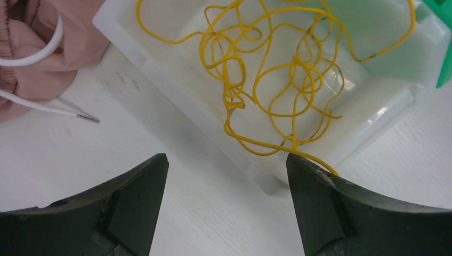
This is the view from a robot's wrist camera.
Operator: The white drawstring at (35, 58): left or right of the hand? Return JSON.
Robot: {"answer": "left"}
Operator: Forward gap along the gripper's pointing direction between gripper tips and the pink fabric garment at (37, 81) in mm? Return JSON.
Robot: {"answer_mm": 71}
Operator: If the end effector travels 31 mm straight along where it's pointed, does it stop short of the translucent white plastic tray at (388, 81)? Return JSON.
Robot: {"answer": true}
